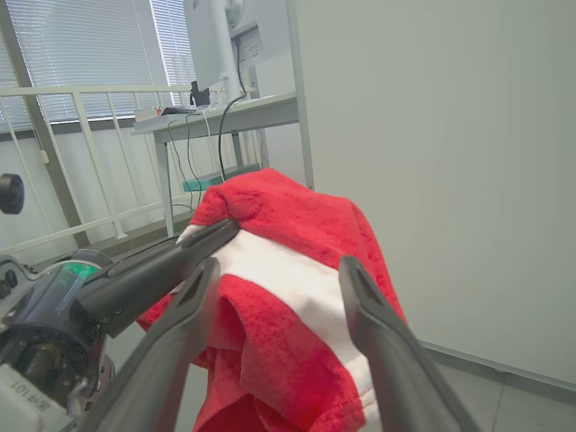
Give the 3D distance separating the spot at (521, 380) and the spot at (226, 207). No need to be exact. Approximately 86 centimetres.
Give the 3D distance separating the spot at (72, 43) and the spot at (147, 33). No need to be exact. Approximately 39 centimetres.
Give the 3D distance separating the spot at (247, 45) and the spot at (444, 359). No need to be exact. Approximately 121 centimetres.
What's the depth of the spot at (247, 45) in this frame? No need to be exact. About 112 centimetres from the camera.
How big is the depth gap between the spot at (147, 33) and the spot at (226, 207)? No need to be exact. It's 152 centimetres deeper.
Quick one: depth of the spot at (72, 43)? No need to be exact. The spot at (72, 43) sits about 153 centimetres away.
